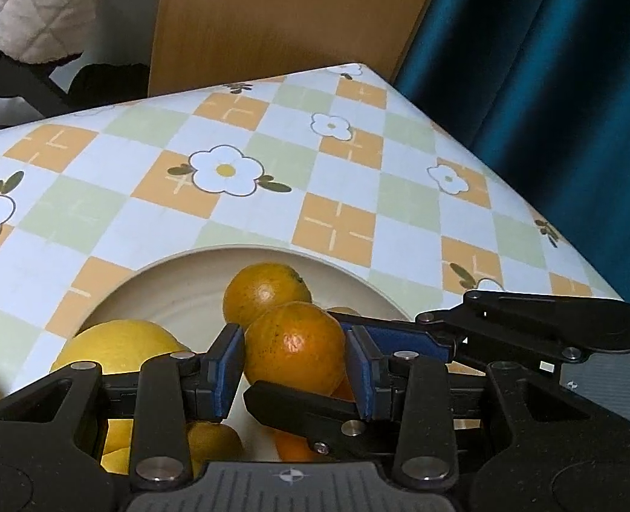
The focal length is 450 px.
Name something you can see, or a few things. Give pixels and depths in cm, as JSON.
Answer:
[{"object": "lemon", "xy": [122, 349], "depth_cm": 15.4}, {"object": "teal curtain", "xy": [606, 32], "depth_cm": 36.8}, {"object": "cream plate", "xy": [182, 268], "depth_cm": 22.4}]

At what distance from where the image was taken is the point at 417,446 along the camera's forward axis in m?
0.07

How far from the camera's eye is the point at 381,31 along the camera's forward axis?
1.637 feet

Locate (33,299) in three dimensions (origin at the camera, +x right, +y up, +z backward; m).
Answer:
(-0.150, -0.025, -0.208)

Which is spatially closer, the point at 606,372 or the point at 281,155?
the point at 606,372

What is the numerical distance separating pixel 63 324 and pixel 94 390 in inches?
5.76

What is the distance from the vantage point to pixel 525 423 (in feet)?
0.23

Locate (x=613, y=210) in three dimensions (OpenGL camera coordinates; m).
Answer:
(0.358, 0.049, -0.452)

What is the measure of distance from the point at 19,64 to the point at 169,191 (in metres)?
0.48

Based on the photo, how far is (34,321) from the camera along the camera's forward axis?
0.658ft

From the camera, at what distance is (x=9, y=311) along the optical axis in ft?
0.65

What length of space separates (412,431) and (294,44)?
1.676ft

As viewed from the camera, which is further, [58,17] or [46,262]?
[58,17]

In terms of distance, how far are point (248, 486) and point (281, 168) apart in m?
0.30

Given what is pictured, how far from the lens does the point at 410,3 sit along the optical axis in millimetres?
471

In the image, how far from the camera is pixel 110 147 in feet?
0.98

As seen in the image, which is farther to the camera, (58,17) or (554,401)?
(58,17)

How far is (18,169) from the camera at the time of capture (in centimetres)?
25.7
